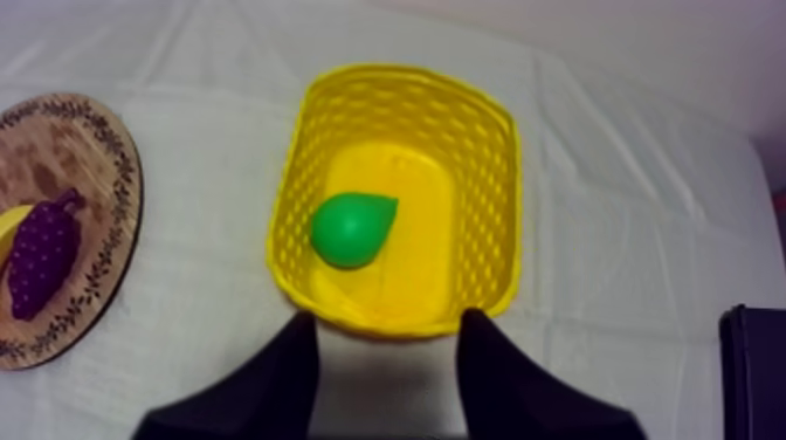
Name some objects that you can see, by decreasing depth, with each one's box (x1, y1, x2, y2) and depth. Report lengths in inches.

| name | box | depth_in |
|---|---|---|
| yellow basket | [267, 64, 522, 338] | 17.3 |
| round wooden board | [0, 94, 142, 370] | 15.0 |
| green toy fruit | [311, 193, 398, 268] | 14.3 |
| purple toy grapes | [8, 188, 83, 321] | 12.1 |

